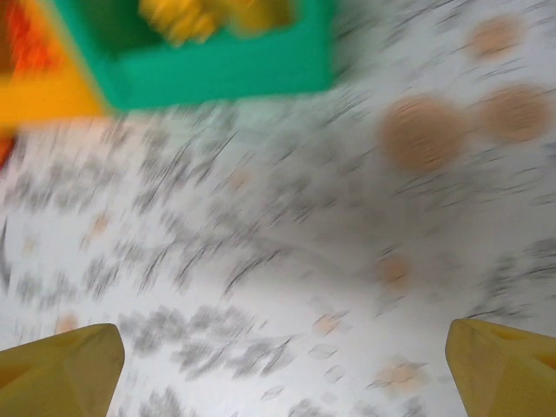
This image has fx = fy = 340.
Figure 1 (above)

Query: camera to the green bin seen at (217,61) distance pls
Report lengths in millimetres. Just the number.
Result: 153
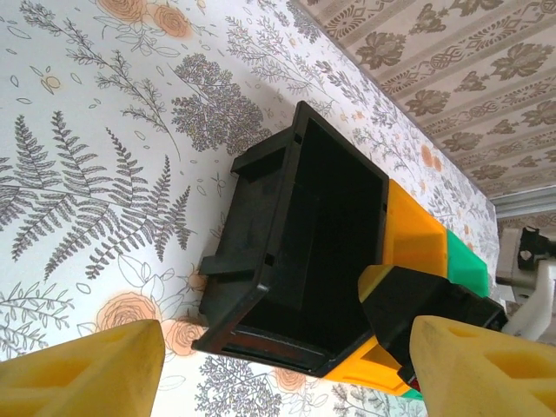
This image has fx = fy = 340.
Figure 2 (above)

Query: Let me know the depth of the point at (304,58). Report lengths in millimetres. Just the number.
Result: 397
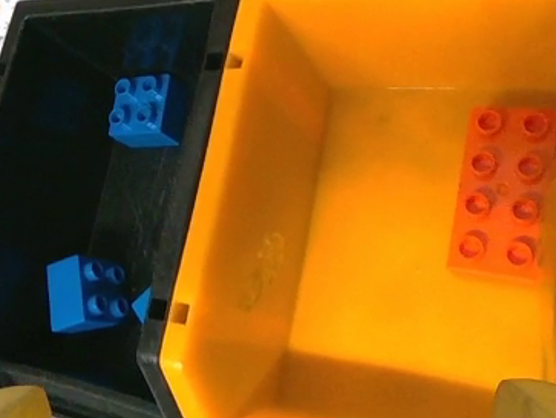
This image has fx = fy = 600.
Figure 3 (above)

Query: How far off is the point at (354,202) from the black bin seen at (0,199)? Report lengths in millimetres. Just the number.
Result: 156
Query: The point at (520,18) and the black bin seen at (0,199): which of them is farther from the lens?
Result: black bin seen at (0,199)
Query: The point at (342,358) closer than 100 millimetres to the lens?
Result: No.
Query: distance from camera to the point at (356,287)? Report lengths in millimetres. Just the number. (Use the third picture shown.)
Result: 249
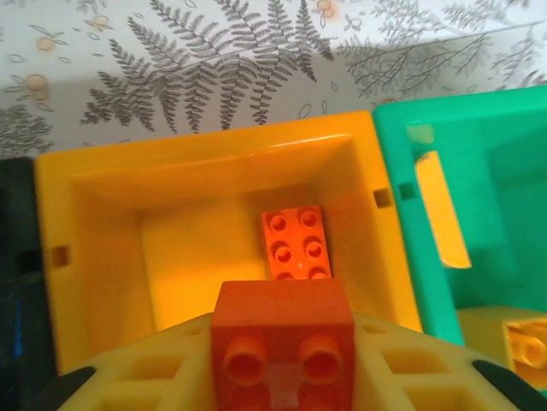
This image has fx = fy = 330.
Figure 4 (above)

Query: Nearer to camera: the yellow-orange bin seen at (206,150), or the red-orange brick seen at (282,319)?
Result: red-orange brick
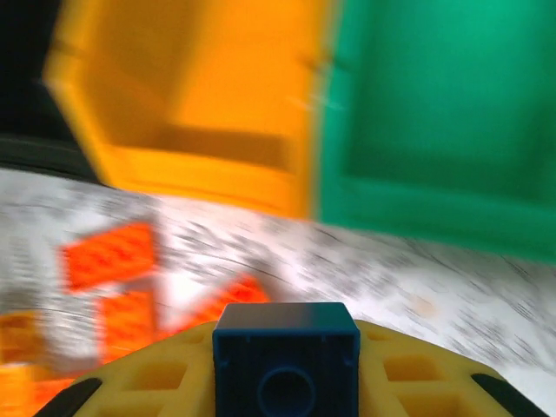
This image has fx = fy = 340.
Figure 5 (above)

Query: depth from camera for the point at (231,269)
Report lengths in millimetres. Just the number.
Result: 206
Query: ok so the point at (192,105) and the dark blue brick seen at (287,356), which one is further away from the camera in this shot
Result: point at (192,105)
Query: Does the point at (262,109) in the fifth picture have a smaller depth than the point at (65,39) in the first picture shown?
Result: No.
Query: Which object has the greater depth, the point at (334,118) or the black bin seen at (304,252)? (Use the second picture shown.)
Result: point at (334,118)
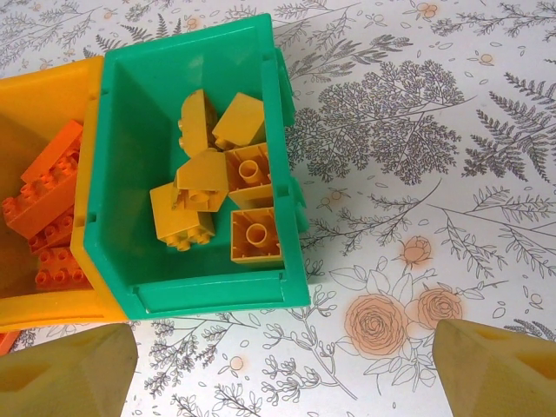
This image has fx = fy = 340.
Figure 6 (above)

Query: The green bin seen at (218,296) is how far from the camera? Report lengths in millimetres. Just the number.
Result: 208
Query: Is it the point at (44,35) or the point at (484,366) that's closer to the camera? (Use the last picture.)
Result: point at (484,366)
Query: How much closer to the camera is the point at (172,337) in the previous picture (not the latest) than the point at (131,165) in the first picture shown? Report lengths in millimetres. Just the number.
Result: 131
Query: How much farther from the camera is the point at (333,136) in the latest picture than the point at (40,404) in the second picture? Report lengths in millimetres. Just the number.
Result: 210
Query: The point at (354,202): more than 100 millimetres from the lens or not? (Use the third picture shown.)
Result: Yes.
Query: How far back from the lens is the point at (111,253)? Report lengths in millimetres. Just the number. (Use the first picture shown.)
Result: 209
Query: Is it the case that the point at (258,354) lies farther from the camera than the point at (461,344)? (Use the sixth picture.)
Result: Yes.
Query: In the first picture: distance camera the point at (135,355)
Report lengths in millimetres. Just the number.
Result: 194
